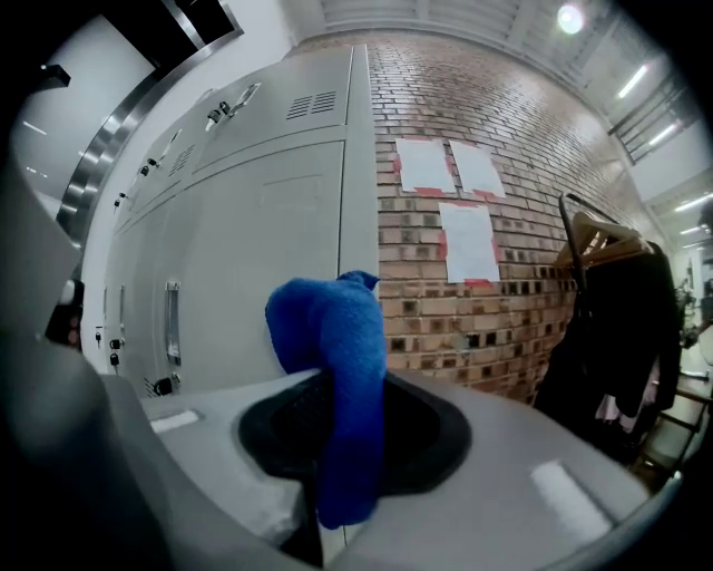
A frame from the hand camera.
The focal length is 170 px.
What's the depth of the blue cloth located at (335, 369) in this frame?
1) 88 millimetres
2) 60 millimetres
1) 88 millimetres

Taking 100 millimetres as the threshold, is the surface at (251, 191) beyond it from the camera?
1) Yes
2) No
1) Yes

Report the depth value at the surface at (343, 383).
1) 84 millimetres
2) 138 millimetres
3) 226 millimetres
1) 84 millimetres

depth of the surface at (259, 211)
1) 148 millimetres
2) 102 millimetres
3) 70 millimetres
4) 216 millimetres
1) 148 millimetres

